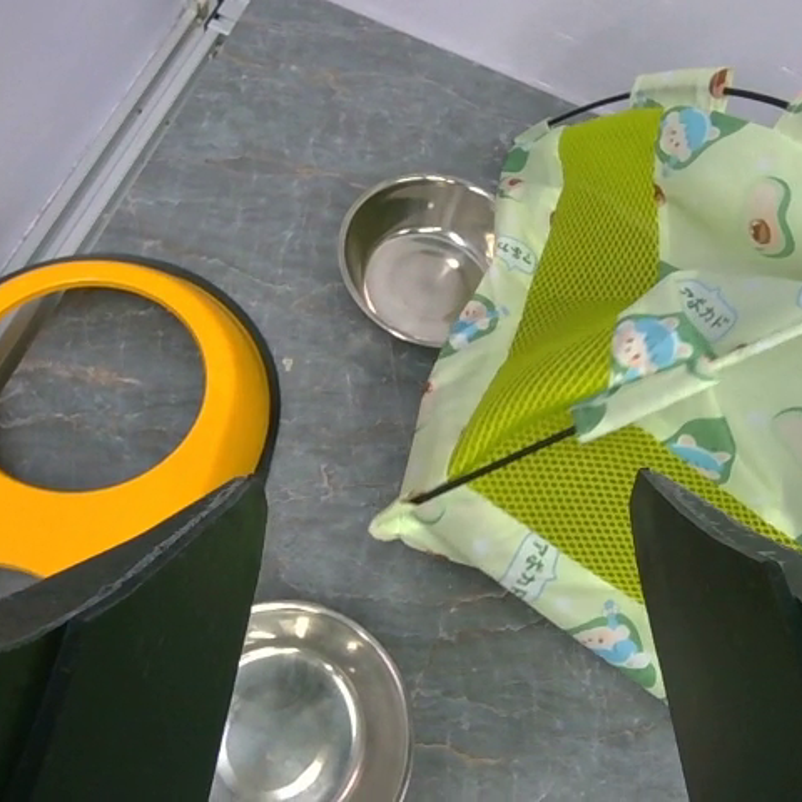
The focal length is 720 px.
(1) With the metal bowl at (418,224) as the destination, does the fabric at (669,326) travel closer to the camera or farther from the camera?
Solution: Farther.
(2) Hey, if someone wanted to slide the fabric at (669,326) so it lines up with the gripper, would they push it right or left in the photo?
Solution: Left.
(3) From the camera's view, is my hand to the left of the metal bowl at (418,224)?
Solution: No.
